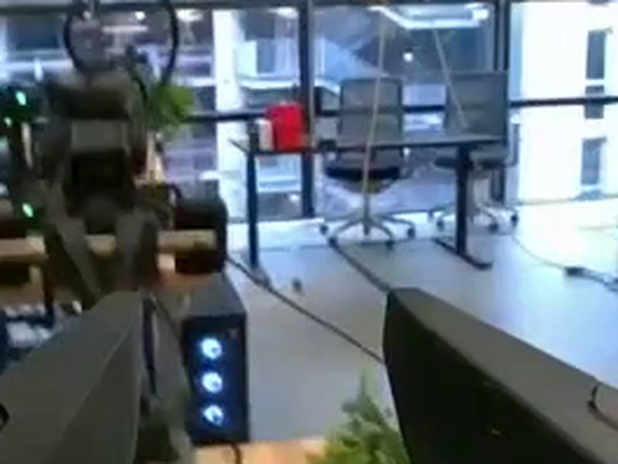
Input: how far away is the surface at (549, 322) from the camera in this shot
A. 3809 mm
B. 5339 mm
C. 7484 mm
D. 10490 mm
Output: A.
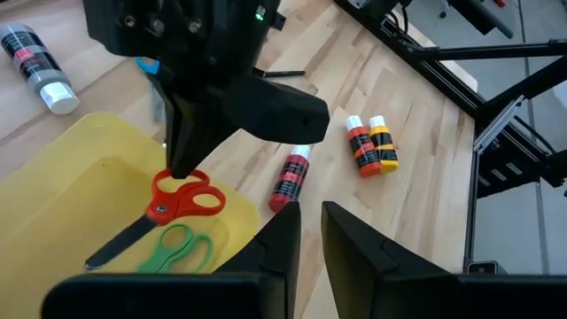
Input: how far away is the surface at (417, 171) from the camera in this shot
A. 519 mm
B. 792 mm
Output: A.
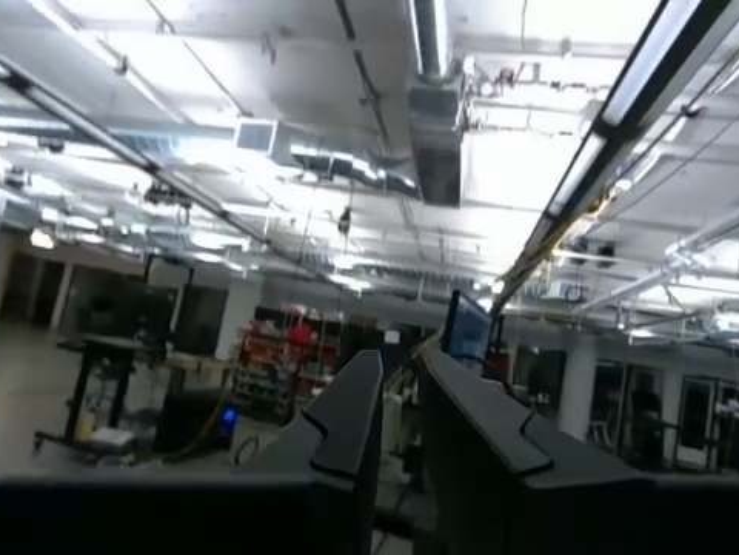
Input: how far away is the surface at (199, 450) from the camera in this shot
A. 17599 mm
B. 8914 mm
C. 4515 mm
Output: C.
